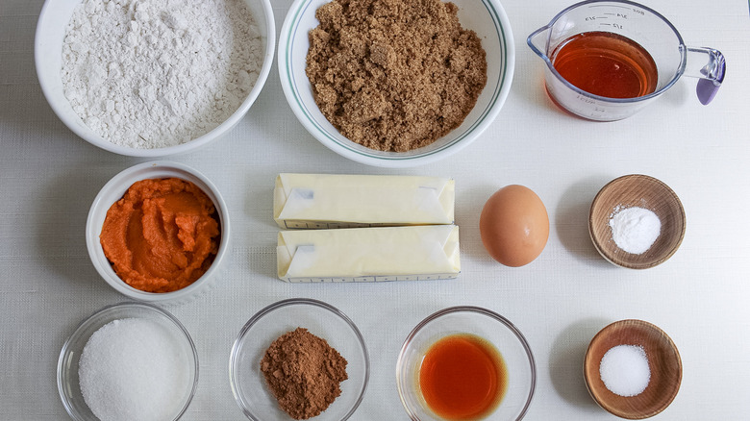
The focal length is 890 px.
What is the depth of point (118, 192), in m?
0.585
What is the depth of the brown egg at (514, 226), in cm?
58.1
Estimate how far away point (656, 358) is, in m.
0.587
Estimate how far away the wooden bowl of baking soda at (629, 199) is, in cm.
60.6
